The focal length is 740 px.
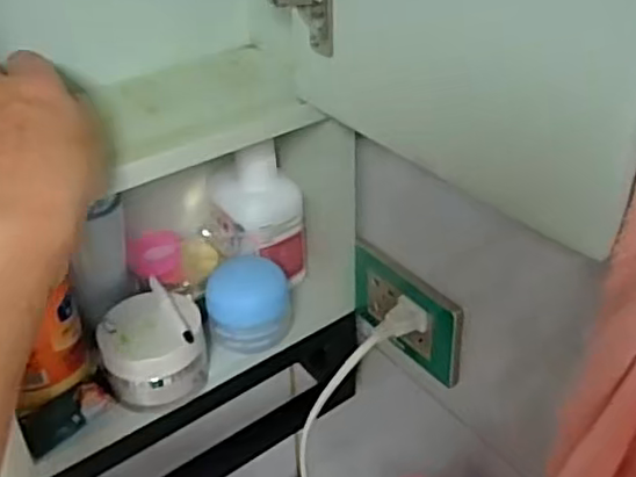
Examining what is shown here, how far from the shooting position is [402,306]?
532 mm

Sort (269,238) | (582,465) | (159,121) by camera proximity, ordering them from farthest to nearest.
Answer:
(269,238) > (159,121) > (582,465)

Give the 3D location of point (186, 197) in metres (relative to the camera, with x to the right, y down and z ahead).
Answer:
(-0.102, -0.032, 0.585)

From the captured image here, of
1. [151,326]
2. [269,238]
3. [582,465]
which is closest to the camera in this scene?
[582,465]

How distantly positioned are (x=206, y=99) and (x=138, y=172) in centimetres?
8.1

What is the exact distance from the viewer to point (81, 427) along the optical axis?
0.507 meters

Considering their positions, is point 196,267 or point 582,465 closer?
point 582,465

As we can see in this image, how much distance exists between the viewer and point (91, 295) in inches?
20.68

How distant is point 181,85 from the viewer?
1.626ft

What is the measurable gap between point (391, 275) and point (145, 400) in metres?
0.193

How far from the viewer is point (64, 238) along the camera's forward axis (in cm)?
33.4

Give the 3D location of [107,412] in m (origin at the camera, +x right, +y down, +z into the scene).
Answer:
(-0.140, 0.116, 0.515)

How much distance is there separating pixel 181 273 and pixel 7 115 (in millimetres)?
246

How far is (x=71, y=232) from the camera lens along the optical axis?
339 millimetres

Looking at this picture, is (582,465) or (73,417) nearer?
(582,465)

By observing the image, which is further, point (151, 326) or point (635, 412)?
point (151, 326)

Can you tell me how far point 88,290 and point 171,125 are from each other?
0.142 metres

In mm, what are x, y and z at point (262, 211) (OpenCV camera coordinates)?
(-40, -20, 550)

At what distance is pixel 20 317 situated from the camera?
302 millimetres

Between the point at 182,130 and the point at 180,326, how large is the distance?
0.439ft

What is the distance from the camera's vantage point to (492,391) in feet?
2.420

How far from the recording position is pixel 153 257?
55.8 centimetres

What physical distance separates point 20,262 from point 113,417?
0.236 meters
